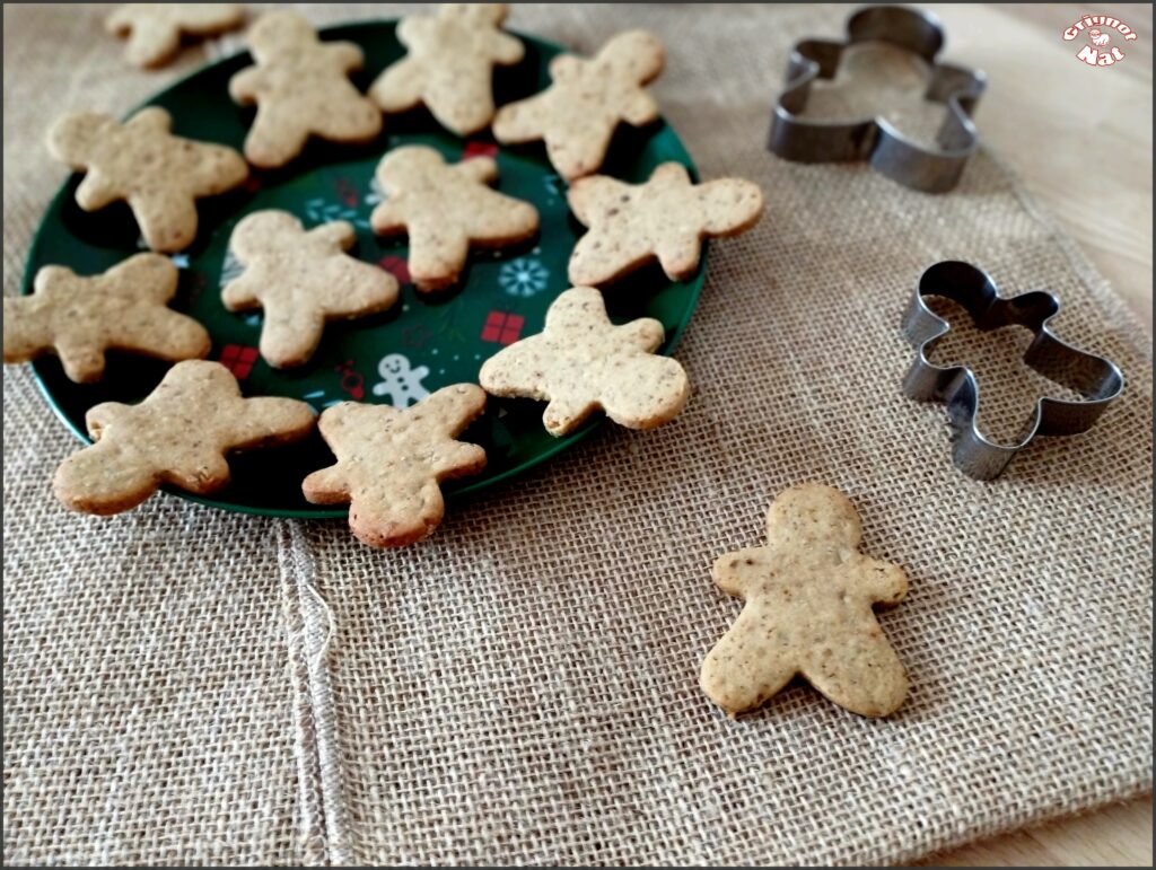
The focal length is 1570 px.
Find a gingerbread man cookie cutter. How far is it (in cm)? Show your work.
Position in the image: (1038, 357)
Endpoints: (912, 297), (1088, 429)
Size in pixels = sqrt((1088 - 912)^2 + (429 - 297)^2) = 220 px
Actual size ≈ 6.0 cm
Depth = focal length * actual size / size in pixels = 1570 * 6.0 / 220 = 42.8 cm
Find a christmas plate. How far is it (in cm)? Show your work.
Position in the image: (390, 336)
Endpoints: (25, 290), (705, 257)
Size in pixels = sqrt((705 - 25)^2 + (290 - 257)^2) = 681 px
Actual size ≈ 19.4 cm
Depth = focal length * actual size / size in pixels = 1570 * 19.4 / 681 = 44.7 cm
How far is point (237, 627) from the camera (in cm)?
39.6
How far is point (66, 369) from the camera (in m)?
0.423
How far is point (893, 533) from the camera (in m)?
0.405
